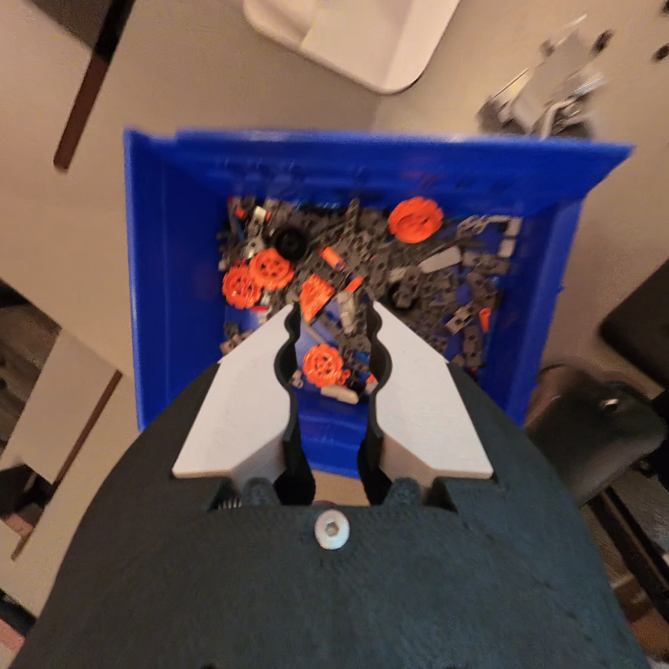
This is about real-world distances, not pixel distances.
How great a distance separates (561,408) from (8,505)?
136.8 cm

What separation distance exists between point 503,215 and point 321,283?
0.160 m

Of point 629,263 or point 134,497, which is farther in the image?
point 629,263

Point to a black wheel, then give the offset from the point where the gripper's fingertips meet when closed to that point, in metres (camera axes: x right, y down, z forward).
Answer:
(289, 241), offset (-0.038, -0.063, 0.088)

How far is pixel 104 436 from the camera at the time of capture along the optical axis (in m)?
0.702

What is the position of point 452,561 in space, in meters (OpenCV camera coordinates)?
(0.019, 0.037, 0.045)

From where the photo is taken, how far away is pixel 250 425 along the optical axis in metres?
0.072

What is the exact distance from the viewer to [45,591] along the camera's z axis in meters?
0.870

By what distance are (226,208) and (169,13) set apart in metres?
0.169

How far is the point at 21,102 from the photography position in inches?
11.27

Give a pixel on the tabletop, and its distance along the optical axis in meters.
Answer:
(217, 90), 0.254 meters

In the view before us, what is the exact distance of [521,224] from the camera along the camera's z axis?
22.9cm

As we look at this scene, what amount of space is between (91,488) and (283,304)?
2.882ft

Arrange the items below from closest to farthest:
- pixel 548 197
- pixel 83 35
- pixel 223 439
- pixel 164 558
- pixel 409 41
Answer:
pixel 164 558 → pixel 223 439 → pixel 548 197 → pixel 409 41 → pixel 83 35

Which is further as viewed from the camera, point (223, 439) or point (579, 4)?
point (579, 4)

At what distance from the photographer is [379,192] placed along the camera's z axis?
0.697 ft

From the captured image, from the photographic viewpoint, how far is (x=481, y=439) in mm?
69

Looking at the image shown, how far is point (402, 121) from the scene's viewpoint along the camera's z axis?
23.6 centimetres

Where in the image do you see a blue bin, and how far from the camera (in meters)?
(174,289), 0.224 meters

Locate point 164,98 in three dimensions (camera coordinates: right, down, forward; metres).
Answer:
(-0.159, -0.221, 0.263)
